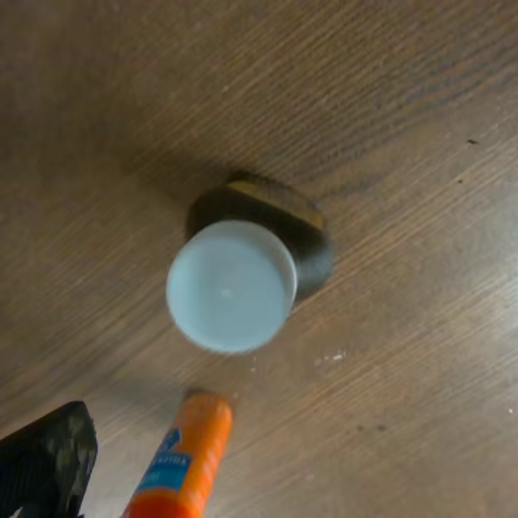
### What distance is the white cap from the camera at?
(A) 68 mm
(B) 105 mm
B

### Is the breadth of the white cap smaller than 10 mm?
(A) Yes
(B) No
B

